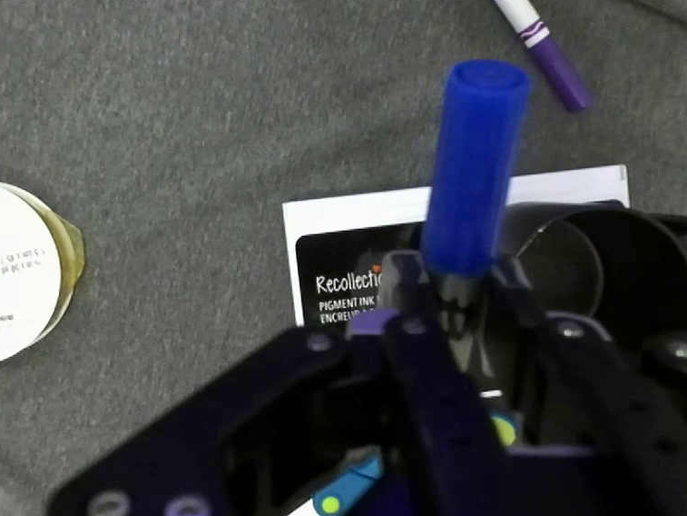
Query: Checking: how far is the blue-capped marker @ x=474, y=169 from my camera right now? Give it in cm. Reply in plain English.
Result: From where the picture was taken, the blue-capped marker @ x=474, y=169 is about 14.7 cm away.
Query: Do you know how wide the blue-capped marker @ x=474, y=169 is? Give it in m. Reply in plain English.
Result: The true width of the blue-capped marker @ x=474, y=169 is 0.017 m.
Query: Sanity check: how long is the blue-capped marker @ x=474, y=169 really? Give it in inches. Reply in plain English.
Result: The overall length of the blue-capped marker @ x=474, y=169 works out to 2.0 in.
